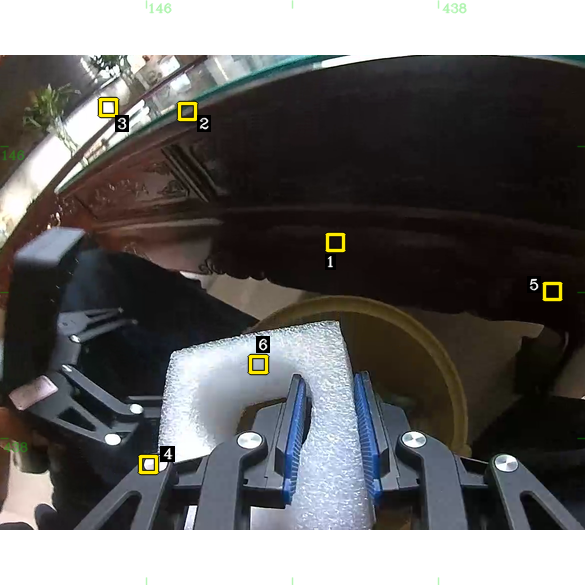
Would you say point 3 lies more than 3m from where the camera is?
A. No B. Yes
A
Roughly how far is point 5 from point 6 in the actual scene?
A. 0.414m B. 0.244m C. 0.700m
B
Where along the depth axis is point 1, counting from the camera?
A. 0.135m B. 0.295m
B
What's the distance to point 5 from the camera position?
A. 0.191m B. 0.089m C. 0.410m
A
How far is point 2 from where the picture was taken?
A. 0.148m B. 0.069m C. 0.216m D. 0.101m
C
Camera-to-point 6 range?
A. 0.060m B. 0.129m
B
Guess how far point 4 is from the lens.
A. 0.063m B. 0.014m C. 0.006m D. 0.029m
A
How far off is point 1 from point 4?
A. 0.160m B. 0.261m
B
